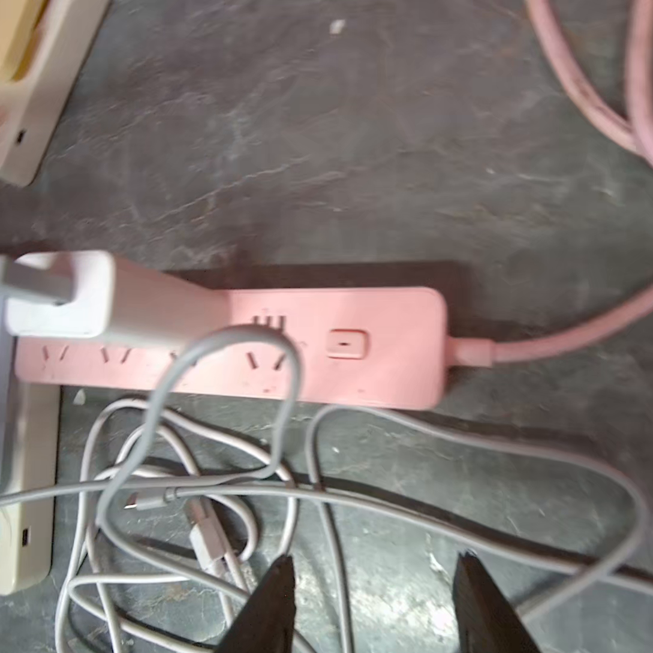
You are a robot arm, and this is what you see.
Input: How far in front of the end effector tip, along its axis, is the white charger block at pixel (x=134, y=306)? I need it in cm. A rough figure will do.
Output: About 6 cm
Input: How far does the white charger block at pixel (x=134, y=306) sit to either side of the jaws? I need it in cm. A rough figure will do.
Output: Left: 8 cm
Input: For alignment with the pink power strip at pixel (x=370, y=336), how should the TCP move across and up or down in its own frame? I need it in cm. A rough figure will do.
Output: Left: 0 cm and up: 2 cm
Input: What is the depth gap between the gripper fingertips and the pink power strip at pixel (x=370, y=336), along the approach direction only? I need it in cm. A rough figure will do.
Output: About 8 cm
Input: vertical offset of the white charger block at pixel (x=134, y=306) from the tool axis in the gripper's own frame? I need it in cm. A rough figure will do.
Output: Up: 4 cm
